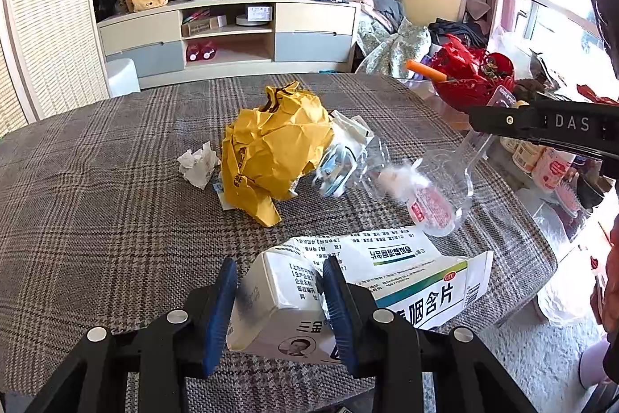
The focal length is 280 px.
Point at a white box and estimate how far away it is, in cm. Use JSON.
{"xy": [279, 318], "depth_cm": 9.7}
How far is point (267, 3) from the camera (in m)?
1.222
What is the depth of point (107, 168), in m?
0.314
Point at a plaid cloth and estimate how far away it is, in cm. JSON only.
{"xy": [83, 225], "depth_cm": 25.1}
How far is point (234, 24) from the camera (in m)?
1.373
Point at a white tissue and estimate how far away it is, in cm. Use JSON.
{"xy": [197, 167], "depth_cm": 27.7}
